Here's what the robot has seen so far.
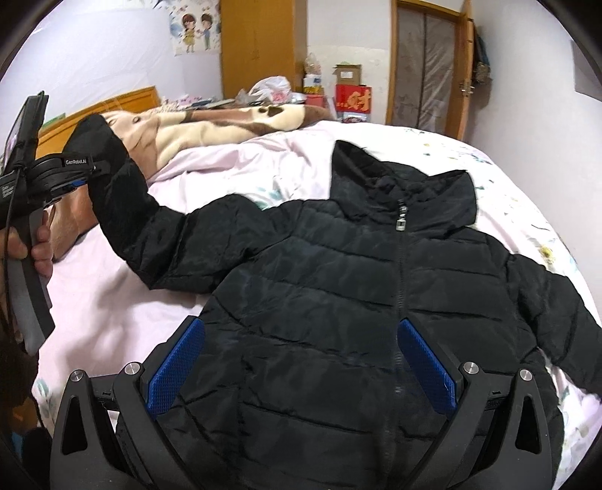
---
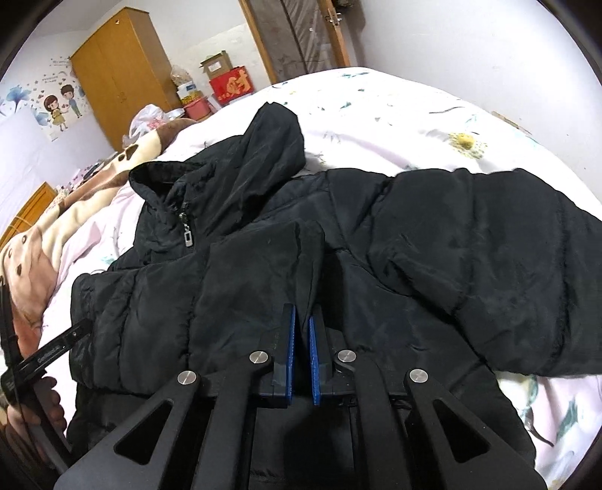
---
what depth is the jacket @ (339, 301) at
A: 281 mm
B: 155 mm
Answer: B
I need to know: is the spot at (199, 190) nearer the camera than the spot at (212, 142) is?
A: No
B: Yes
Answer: B
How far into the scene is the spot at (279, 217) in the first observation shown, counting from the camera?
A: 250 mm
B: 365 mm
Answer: B
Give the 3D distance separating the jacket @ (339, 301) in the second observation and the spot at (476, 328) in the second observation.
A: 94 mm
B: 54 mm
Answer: A
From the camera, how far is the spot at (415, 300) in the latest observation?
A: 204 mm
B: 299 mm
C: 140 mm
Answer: C
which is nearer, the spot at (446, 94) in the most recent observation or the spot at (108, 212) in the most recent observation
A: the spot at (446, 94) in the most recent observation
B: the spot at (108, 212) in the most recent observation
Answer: A
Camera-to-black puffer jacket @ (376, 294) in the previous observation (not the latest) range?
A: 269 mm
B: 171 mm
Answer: A
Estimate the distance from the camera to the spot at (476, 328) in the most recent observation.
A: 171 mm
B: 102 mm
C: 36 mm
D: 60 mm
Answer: B
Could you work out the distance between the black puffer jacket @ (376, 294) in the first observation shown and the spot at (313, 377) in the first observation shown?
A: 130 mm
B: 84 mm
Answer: A
